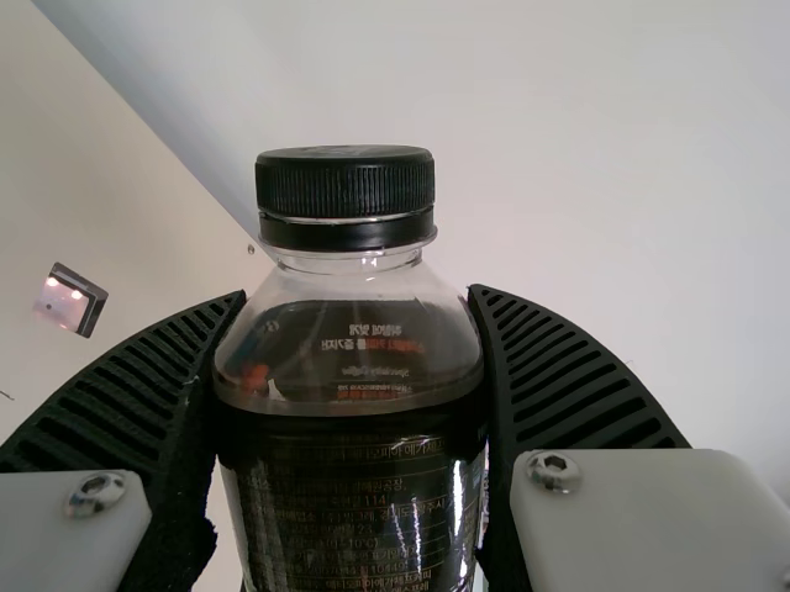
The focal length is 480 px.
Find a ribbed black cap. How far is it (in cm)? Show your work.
Location: (330, 184)
Endpoints: (259, 200), (434, 196)
Size in the image = sqrt((434 - 259)^2 + (200 - 196)^2) = 175 px
Actual size ≈ 3.6 cm
Depth = focal length * actual size / size in the image = 480 * 3.6 / 175 = 9.9 cm
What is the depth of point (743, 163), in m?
0.582
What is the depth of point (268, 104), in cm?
56.7
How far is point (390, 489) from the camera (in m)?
0.086
